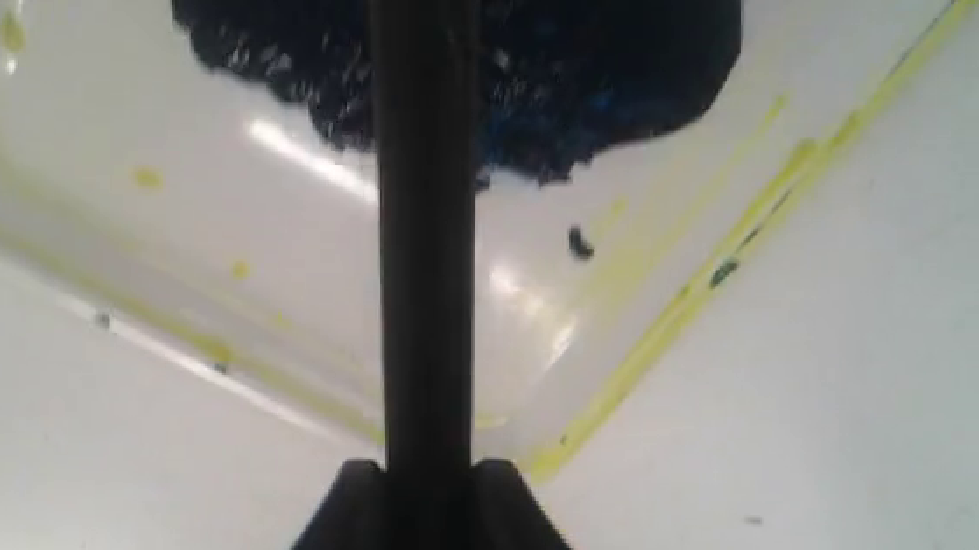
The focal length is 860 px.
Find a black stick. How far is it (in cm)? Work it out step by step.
Location: (426, 177)
Endpoints: (382, 332), (471, 332)
Size in pixels = 471 − 382 = 89 px
True size ≈ 1.1 cm
Distance from the camera = focal length × true size / size in pixels = 860 × 1.1 / 89 = 10.6 cm
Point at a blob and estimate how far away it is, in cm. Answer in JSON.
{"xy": [596, 35], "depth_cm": 20.2}
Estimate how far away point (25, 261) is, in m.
0.25
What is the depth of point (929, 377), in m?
0.23
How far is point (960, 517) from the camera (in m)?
0.25
